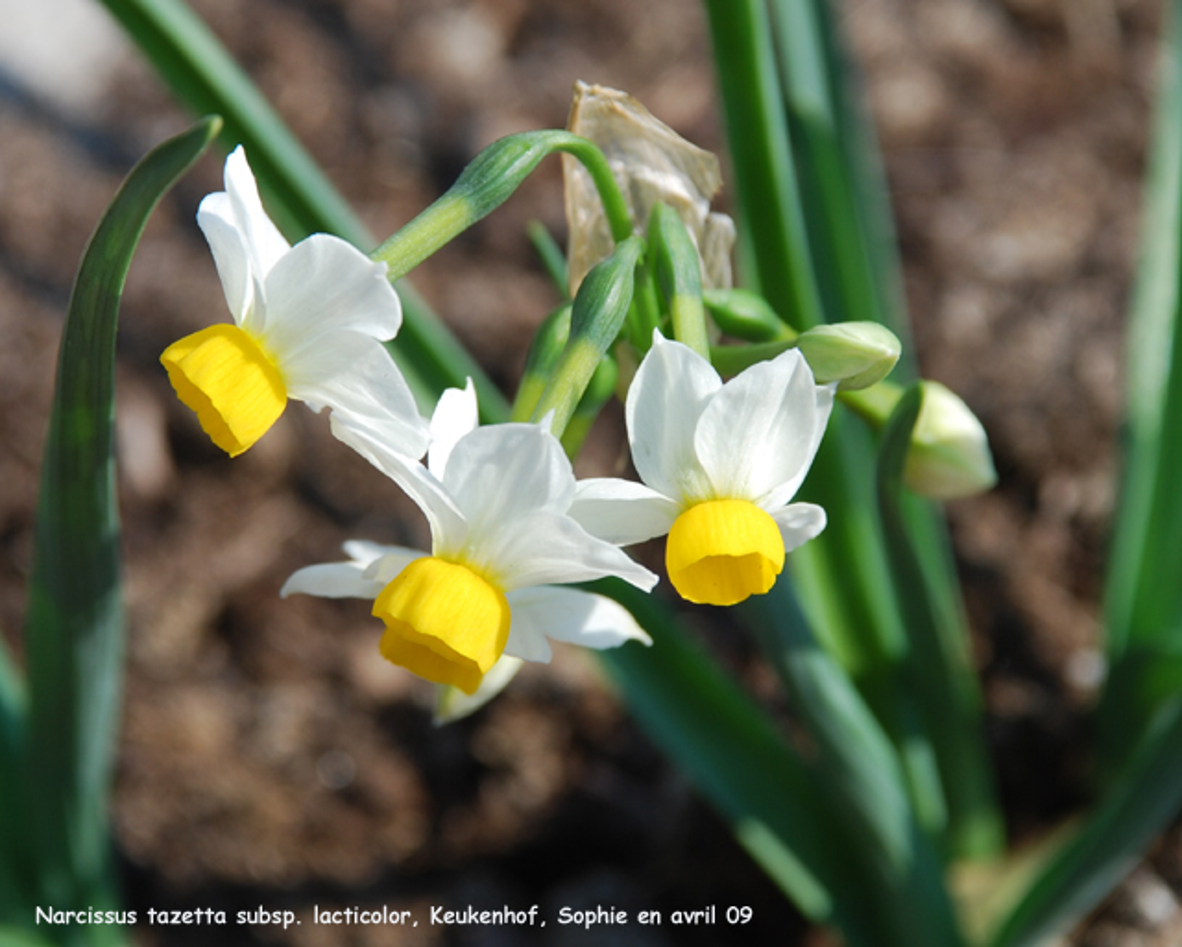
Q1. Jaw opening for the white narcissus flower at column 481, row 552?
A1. 2.7 cm

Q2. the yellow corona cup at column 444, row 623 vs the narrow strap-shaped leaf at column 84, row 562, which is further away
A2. the narrow strap-shaped leaf

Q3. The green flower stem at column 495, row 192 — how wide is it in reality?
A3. 0.4 cm

